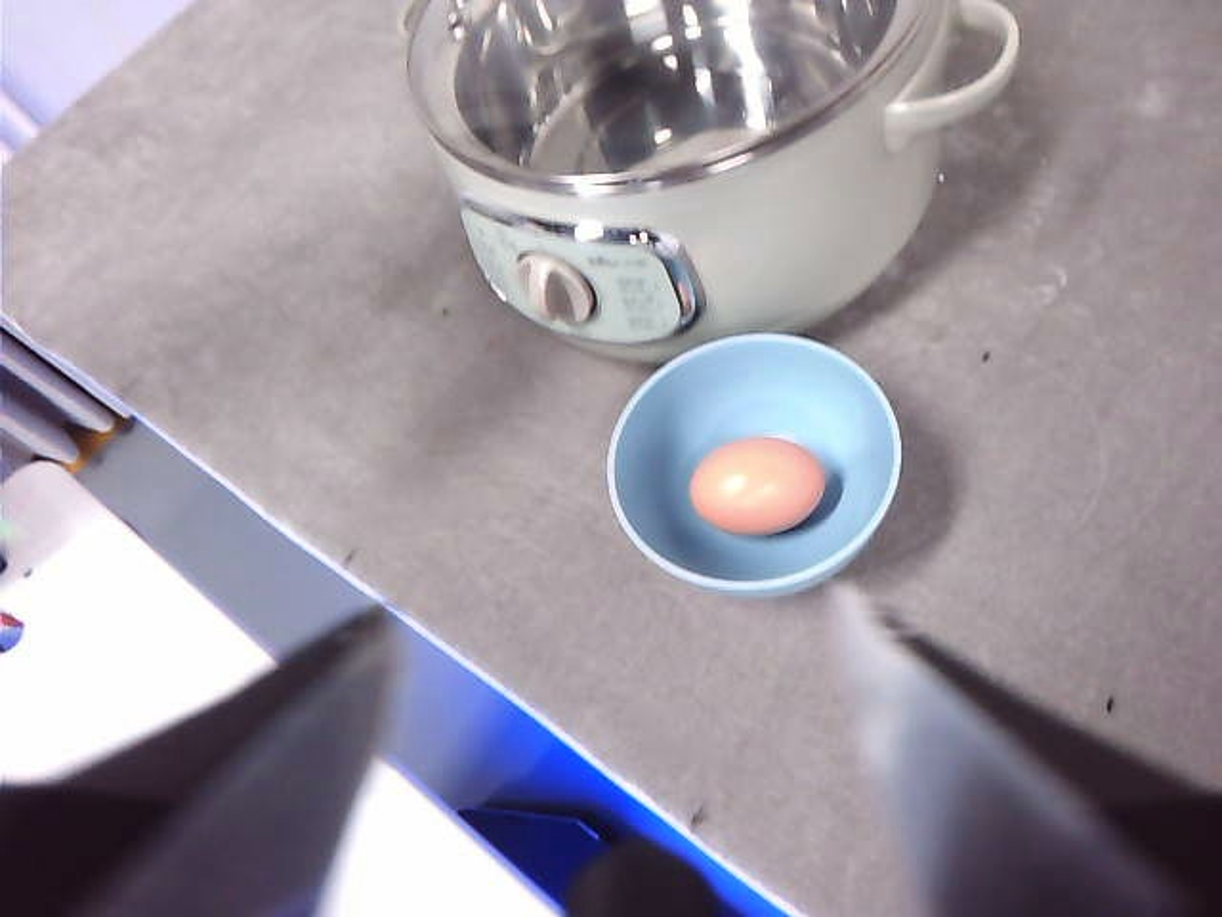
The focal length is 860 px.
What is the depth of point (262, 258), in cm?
57.9
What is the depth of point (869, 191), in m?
0.36
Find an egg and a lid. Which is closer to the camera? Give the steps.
Egg: at (757, 486), depth ≈ 36.5 cm
Lid: at (592, 96), depth ≈ 47.8 cm
Compare the depths: 36.5 < 47.8
Closer to the camera: egg
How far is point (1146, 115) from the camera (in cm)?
45.5
